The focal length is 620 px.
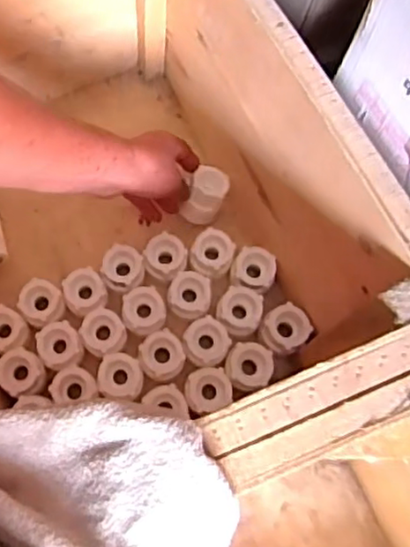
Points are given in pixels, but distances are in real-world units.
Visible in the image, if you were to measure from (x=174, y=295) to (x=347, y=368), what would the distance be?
248mm

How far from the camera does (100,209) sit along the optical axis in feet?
2.09

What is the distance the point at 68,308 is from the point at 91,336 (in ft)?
0.13

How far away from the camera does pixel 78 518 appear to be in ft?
1.00

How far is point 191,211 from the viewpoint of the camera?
24.19 inches

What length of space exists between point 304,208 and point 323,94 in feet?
0.36

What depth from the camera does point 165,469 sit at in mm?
321

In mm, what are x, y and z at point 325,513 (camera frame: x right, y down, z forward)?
(97, 196, 582)

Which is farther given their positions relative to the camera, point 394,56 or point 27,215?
point 27,215

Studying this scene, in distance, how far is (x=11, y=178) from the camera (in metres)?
0.36

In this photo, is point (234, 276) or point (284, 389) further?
point (234, 276)

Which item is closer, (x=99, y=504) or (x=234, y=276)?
(x=99, y=504)

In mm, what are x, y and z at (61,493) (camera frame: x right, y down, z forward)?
(-71, 105, 312)

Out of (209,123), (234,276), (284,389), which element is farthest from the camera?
(209,123)

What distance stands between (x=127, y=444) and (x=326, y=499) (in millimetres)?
311

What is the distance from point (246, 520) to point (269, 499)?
0.03m

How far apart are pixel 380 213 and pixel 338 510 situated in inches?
12.24

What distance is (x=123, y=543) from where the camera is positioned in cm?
31.0

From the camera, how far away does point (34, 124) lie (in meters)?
0.35

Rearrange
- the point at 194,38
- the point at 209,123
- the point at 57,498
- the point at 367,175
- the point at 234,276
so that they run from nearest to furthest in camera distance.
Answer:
the point at 57,498, the point at 367,175, the point at 194,38, the point at 234,276, the point at 209,123

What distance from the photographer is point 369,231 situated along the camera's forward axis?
396 mm

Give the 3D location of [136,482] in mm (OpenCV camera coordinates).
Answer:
(-35, 100, 321)

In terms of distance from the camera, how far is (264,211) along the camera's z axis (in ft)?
2.03
